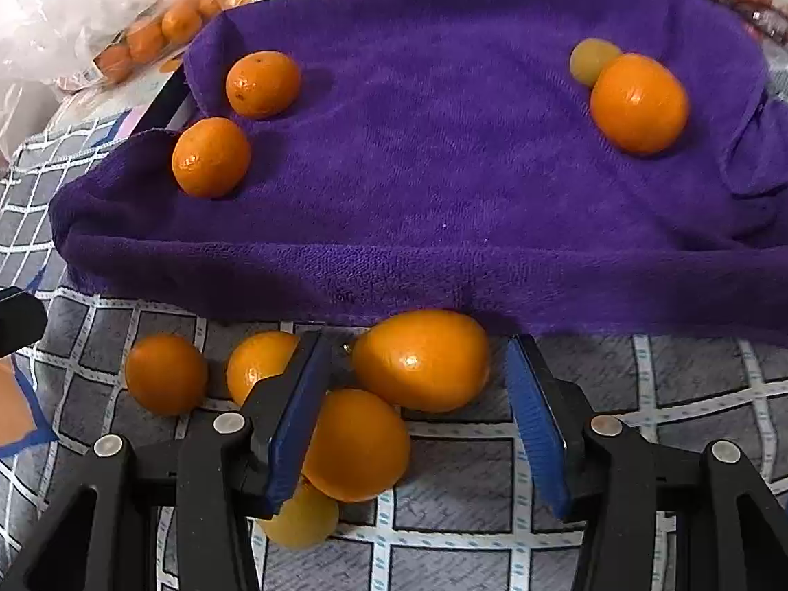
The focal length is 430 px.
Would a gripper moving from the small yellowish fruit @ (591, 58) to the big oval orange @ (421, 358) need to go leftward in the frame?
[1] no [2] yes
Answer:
2
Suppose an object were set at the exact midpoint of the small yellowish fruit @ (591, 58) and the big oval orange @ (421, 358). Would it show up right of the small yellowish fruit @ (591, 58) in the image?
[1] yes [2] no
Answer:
2
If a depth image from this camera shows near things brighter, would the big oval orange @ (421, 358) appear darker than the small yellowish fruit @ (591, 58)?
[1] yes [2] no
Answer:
2
